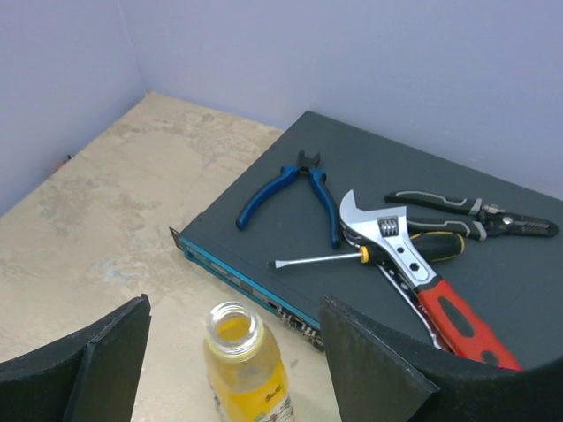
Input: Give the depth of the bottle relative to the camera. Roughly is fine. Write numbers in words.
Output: Twenty-one centimetres
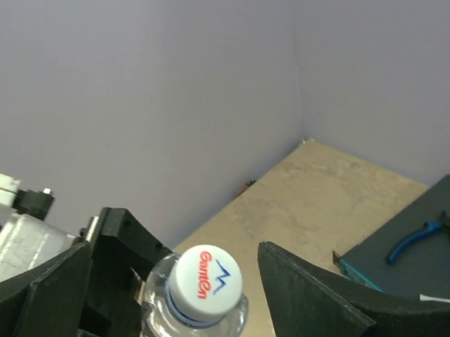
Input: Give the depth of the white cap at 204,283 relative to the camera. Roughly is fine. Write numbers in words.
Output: Fourteen centimetres
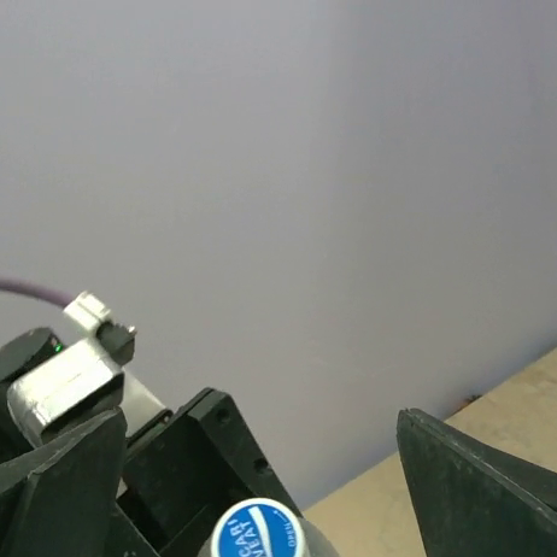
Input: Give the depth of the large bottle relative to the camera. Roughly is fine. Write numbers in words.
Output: Sixteen centimetres
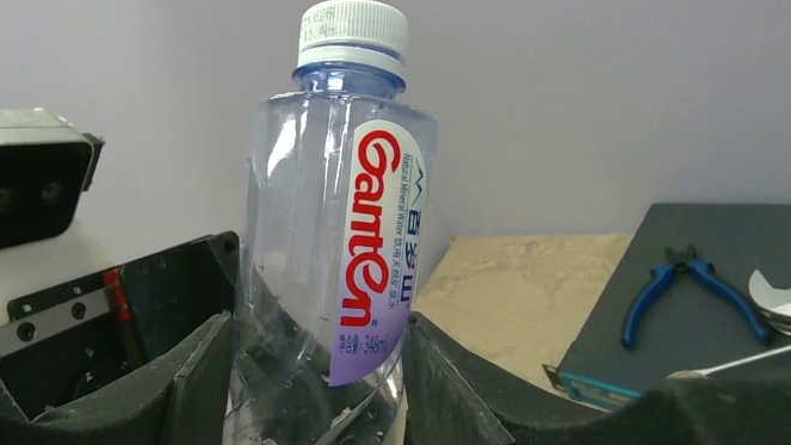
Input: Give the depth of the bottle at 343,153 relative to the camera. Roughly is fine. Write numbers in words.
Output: Twelve centimetres
